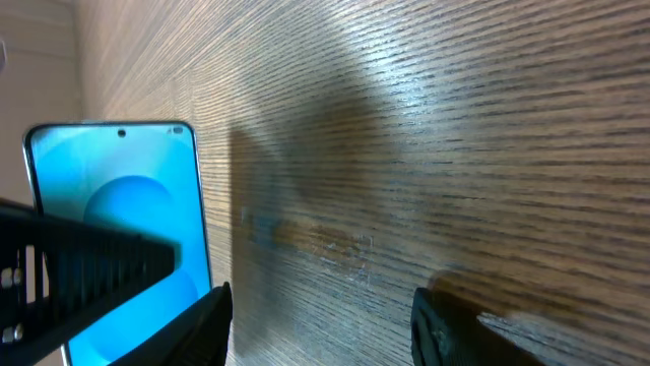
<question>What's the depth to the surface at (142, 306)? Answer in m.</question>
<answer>Estimated at 0.153 m.</answer>
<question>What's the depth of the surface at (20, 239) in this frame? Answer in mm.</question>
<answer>About 115 mm from the camera.</answer>
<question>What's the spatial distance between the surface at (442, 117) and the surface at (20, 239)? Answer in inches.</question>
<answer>Roughly 5.8 in.</answer>
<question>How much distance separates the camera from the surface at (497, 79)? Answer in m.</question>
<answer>It's roughly 0.079 m from the lens.</answer>
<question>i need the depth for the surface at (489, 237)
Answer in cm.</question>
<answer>I'd estimate 8.3 cm.</answer>
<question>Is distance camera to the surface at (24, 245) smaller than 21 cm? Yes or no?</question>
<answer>Yes</answer>
